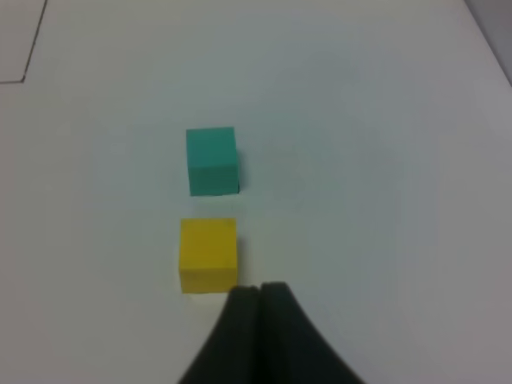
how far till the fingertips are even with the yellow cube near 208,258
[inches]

~8.4 inches

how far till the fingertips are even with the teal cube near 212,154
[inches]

~11.6 inches

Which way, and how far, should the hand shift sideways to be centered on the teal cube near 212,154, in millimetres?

14 millimetres to the left

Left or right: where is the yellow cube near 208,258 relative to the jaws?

left

